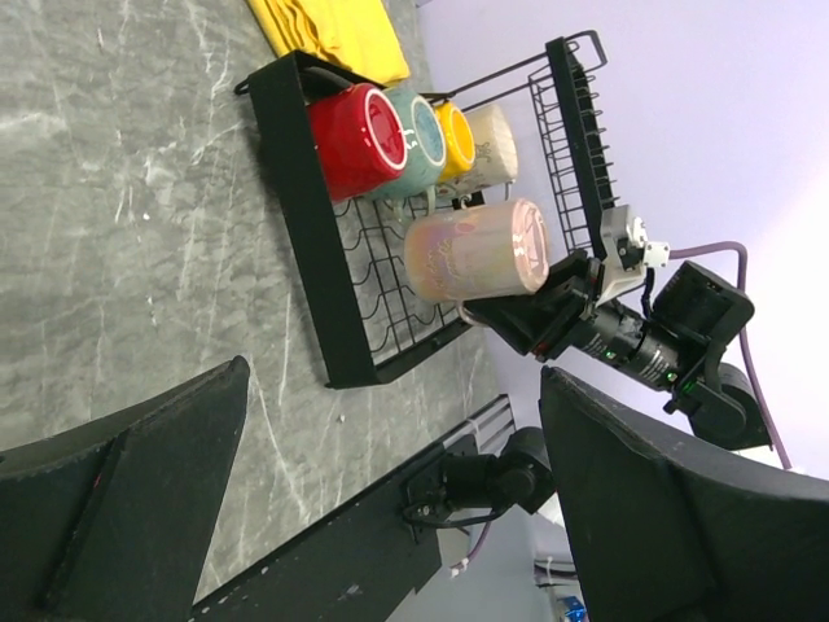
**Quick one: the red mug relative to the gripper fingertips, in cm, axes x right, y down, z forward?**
[-3.9, -16.7, 24.8]

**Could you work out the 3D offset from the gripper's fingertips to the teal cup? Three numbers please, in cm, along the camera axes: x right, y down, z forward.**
[1.5, -19.9, 34.7]

